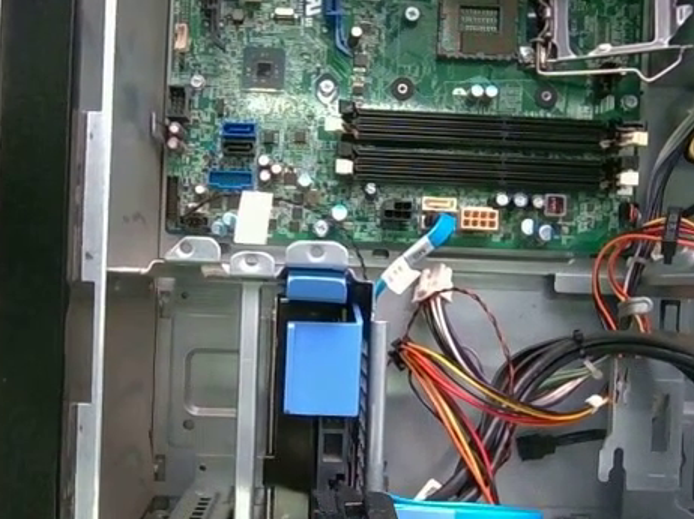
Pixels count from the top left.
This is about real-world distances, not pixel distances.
what is distance between the point at (x=652, y=428) and the point at (x=266, y=12)
10.7 inches
Estimate depth: the point at (x=607, y=0).
12.5 inches
Camera-to-point at (x=636, y=63) range?
12.1 inches
From where this photo was taken, how far away is the point at (x=652, y=428)?
10.6 inches
Which is at a greater distance from the camera, the point at (x=47, y=479) or the point at (x=221, y=371)?
the point at (x=221, y=371)
camera to the point at (x=586, y=48) distance pls
12.4 inches
